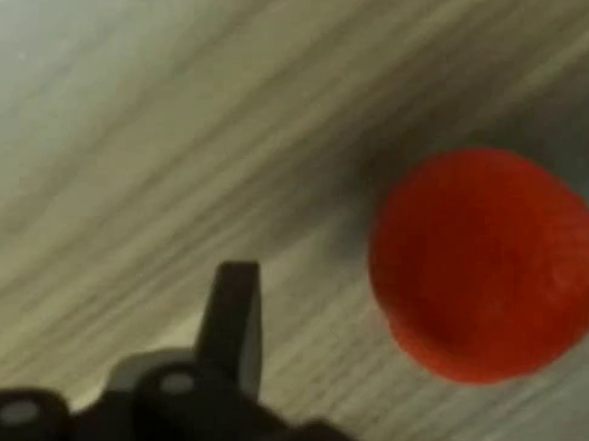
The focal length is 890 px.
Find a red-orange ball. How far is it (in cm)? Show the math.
Position in the image: (490, 267)
Edge pixels: (438, 155), (539, 371)
Apparent size = sqrt((539 - 438)**2 + (371 - 155)**2) = 238 px
Actual size ~ 4.4 cm
Distance = focal length * actual size / apparent size = 890 * 4.4 / 238 = 16.5 cm
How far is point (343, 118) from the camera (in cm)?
18.3
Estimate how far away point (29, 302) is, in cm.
20.1
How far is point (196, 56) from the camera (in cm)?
17.7
